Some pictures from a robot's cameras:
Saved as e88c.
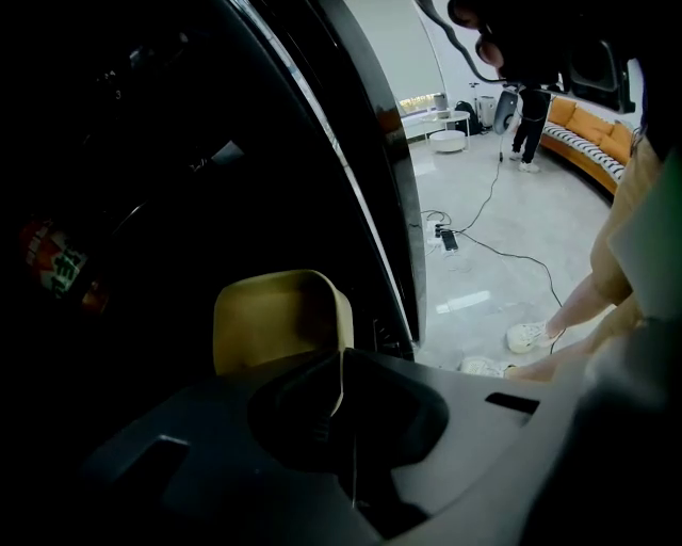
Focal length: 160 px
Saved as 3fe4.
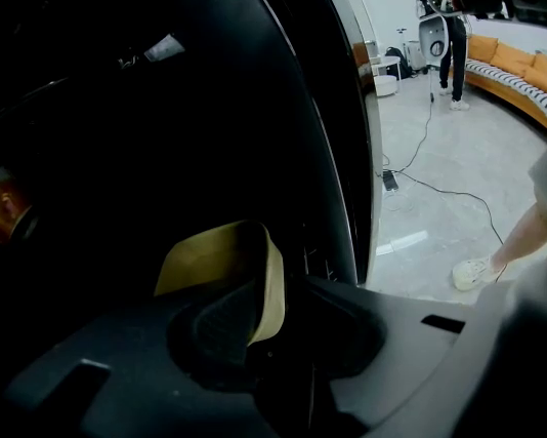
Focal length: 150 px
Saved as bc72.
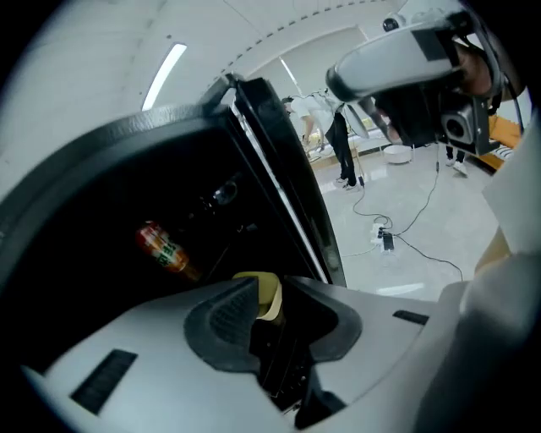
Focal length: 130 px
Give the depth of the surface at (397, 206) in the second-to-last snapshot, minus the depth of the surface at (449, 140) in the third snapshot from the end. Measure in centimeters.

-72.4 centimetres.

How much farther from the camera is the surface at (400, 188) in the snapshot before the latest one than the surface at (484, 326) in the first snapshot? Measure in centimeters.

22.4 centimetres.

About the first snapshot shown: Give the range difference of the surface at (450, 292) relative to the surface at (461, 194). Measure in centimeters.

-35.2 centimetres.

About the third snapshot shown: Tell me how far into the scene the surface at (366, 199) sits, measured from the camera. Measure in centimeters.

145.3 centimetres.

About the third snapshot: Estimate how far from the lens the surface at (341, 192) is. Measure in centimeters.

181.1 centimetres.

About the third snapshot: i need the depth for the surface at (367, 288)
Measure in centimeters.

75.4 centimetres.

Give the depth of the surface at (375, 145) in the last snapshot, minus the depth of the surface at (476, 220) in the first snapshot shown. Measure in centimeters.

106.2 centimetres.

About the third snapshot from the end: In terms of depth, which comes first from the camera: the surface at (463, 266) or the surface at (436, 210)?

The surface at (463, 266).

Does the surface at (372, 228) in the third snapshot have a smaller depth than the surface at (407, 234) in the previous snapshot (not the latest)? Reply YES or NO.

NO.

